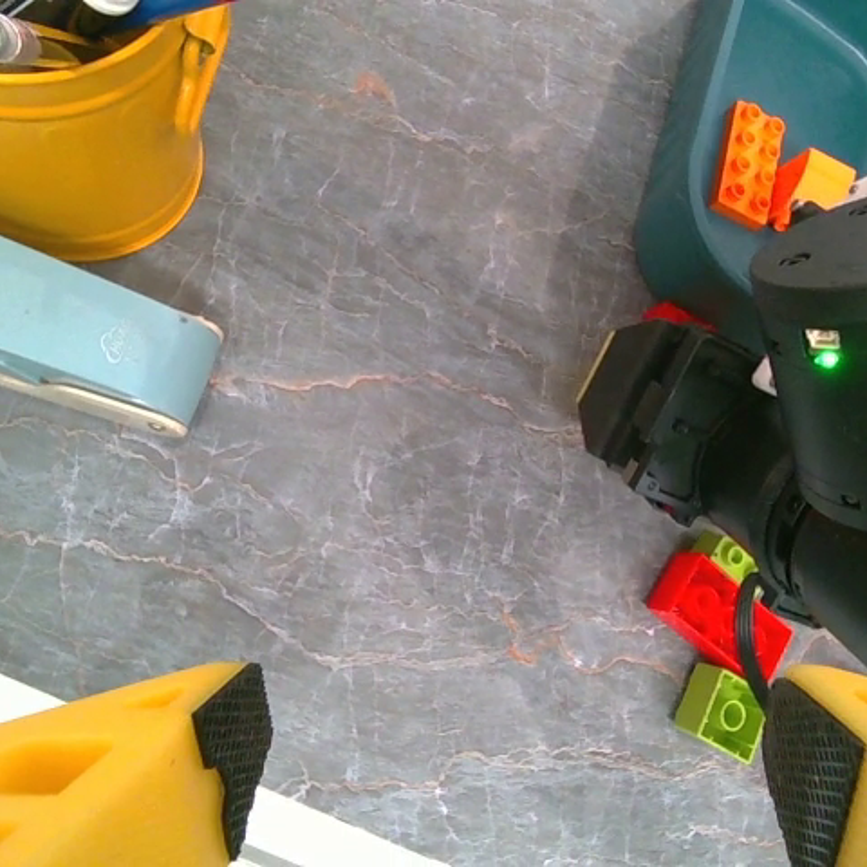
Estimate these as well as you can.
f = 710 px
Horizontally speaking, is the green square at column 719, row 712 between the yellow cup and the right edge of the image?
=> yes
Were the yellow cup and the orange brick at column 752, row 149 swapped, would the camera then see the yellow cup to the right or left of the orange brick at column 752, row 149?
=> right
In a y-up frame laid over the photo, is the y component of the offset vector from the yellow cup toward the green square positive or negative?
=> negative
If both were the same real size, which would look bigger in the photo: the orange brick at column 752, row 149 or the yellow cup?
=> the yellow cup
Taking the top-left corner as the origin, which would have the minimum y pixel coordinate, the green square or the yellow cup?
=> the yellow cup
